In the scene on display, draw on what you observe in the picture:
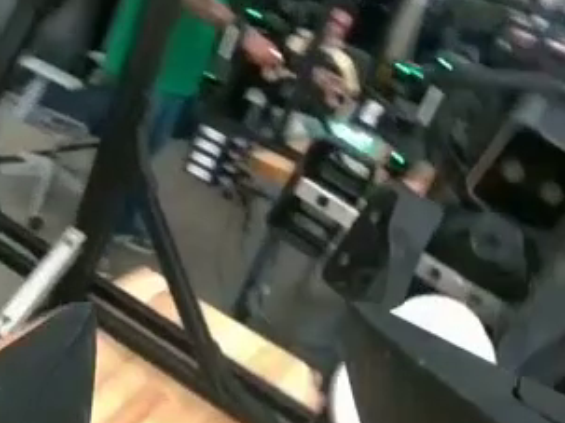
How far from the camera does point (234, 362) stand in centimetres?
76.5

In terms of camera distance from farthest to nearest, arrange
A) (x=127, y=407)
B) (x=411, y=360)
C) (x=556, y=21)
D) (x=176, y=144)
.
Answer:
(x=556, y=21) > (x=176, y=144) > (x=127, y=407) > (x=411, y=360)

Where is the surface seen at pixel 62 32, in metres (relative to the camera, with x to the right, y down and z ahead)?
(-0.981, -0.802, 2.599)

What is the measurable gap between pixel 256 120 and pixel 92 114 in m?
0.972

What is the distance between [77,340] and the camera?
3.37 inches

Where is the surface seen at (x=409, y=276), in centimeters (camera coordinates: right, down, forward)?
(5.0, 2.7, 25.9)

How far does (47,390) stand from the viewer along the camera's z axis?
2.84 inches

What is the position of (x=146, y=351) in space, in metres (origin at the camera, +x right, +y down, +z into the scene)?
(-0.171, 0.175, 0.735)

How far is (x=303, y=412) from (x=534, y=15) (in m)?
4.513

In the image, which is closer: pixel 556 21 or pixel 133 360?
pixel 133 360

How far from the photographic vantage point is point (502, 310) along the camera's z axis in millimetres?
288

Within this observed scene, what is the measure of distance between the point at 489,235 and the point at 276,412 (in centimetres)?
48.7

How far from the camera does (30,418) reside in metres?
0.066

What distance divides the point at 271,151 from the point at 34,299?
1.306m

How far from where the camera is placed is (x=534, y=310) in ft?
0.900

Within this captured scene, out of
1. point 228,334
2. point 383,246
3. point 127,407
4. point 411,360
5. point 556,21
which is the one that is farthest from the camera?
point 556,21

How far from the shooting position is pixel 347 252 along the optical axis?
0.291 meters

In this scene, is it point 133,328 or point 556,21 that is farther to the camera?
point 556,21

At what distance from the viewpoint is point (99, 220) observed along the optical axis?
0.701 metres

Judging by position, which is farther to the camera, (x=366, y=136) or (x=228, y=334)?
(x=366, y=136)

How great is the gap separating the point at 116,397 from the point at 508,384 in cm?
64.0

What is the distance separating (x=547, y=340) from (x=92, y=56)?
2.889 m

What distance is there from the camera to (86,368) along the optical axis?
91 millimetres
